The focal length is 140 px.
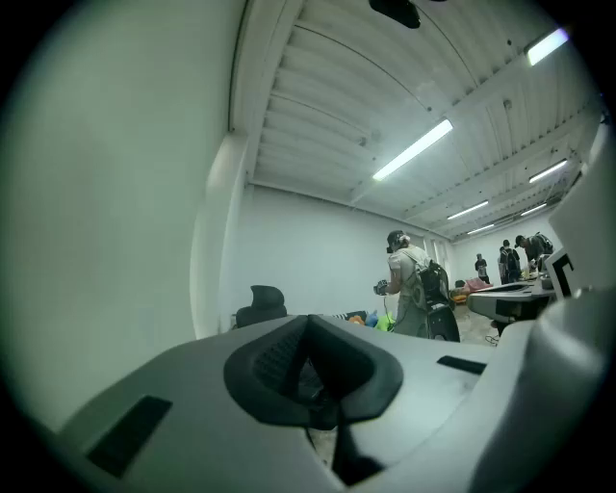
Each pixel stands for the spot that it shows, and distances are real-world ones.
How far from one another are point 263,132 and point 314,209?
154.6 centimetres

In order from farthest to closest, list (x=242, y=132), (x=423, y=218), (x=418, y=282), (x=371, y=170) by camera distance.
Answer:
(x=423, y=218), (x=371, y=170), (x=242, y=132), (x=418, y=282)

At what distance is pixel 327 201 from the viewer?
285.8 centimetres

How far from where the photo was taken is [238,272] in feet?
6.278

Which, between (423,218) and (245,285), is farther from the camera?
(423,218)

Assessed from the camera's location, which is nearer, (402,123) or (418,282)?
(418,282)

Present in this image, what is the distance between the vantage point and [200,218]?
90.3 centimetres

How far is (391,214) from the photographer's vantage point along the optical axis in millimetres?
3388

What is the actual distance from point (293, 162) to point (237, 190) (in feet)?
3.704

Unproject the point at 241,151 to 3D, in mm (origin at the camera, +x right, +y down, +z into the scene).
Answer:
(-624, -876, 1161)

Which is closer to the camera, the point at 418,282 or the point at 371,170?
the point at 418,282

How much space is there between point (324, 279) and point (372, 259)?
4.161 feet

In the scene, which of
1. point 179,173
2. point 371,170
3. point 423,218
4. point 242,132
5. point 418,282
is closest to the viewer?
point 179,173

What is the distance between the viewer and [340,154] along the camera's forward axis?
191.1 centimetres

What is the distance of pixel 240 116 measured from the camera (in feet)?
3.393

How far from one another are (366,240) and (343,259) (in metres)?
0.793

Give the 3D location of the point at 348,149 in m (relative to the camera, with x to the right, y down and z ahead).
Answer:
(0.589, -1.356, 1.816)

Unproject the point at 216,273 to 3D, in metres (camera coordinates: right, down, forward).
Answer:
(-0.617, 0.198, 0.878)

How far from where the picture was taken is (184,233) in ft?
2.291

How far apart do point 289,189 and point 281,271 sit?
53.75 inches

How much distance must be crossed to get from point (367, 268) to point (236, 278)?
241.6cm

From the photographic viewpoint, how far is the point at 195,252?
841 mm

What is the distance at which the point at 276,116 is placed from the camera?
1.323 m
